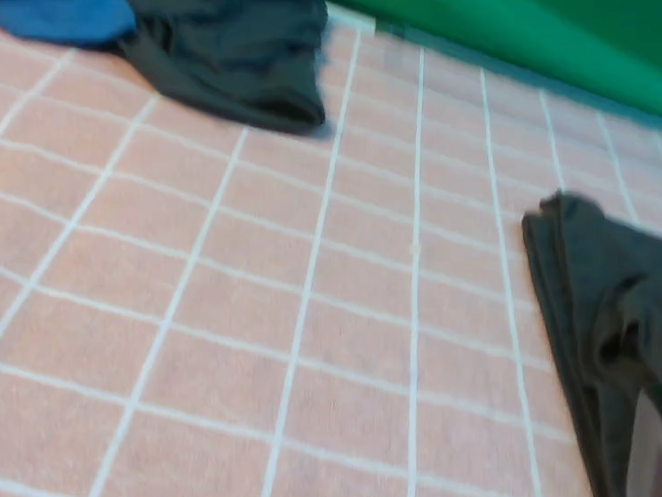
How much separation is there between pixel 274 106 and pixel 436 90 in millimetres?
157

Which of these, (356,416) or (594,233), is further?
(594,233)

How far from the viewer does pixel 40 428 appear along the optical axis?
0.820 ft

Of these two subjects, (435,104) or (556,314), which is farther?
(435,104)

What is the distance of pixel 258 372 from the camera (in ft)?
0.964

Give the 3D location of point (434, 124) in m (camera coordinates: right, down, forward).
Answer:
(0.066, -0.079, 0.509)

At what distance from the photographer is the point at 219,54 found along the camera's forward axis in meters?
0.468

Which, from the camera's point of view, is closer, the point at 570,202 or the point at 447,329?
the point at 447,329

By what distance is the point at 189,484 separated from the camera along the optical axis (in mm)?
249

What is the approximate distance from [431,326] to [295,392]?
0.079 metres

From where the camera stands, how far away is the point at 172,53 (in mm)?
452

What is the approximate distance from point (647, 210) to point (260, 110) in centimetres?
25.7

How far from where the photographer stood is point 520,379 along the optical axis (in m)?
0.335

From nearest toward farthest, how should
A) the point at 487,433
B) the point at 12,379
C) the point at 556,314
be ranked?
the point at 12,379 → the point at 487,433 → the point at 556,314

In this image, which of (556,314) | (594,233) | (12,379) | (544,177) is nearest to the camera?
(12,379)

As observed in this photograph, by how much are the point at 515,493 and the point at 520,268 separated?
146 millimetres

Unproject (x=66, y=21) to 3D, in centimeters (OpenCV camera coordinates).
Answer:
(-14.0, -12.0, 44.0)

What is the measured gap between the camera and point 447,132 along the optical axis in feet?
1.658

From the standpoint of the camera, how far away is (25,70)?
1.337 feet

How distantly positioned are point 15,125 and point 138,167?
0.055 m

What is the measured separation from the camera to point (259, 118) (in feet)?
1.419

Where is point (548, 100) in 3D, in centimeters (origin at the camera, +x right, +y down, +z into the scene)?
(16.8, -11.5, 60.9)

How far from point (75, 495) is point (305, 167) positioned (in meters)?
0.222
